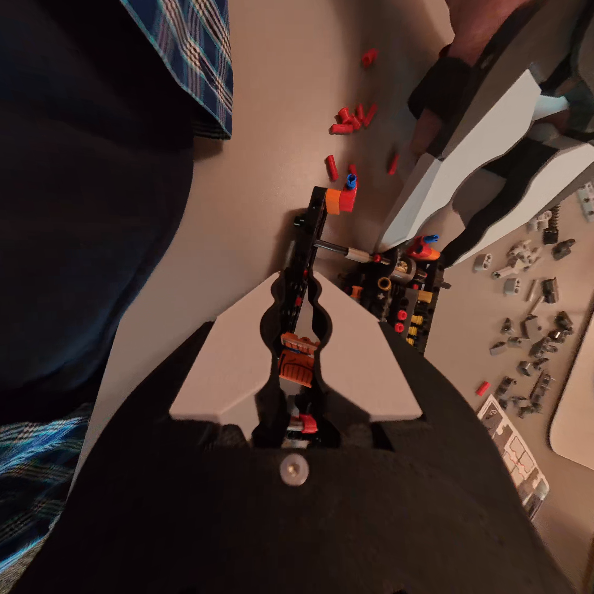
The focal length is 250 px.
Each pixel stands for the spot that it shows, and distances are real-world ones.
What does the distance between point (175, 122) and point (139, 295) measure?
0.092m

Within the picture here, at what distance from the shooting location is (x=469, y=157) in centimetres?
12.3

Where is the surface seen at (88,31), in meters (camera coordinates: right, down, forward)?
(-0.062, -0.079, 0.074)

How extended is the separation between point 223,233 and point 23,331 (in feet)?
0.324

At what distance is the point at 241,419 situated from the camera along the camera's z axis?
67 mm

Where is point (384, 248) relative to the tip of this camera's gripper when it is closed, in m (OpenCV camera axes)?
(0.057, -0.017, 0.013)

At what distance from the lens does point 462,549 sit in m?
0.040

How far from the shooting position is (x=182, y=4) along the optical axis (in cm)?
9.6

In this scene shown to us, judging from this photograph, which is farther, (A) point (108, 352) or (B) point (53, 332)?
(A) point (108, 352)

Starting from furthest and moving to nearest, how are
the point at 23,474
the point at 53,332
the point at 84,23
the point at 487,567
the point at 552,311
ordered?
the point at 552,311, the point at 23,474, the point at 53,332, the point at 84,23, the point at 487,567

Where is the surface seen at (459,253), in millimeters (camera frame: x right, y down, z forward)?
(112, -30, 172)

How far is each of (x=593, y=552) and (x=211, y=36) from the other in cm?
66.3

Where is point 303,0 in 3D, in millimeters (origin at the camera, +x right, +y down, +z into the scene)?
(4, -189, 159)

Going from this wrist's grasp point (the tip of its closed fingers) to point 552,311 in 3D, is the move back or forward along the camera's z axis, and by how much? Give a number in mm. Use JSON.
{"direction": "forward", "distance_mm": 111}

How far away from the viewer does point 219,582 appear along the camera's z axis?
0.037 metres

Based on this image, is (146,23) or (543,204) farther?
(543,204)

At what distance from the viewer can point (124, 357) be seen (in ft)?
0.467

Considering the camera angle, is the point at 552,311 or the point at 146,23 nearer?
the point at 146,23

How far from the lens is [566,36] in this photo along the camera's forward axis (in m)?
0.095

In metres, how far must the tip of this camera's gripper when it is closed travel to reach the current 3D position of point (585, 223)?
0.341

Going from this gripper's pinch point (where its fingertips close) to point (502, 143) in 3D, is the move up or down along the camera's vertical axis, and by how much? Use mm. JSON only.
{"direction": "up", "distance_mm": 59}

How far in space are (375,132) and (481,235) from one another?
104mm

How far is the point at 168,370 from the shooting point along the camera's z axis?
74mm

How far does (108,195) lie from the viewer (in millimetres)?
101

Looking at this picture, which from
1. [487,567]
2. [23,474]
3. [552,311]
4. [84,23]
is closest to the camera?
[487,567]

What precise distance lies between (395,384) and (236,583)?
0.053 m

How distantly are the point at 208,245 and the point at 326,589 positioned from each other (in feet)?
0.491
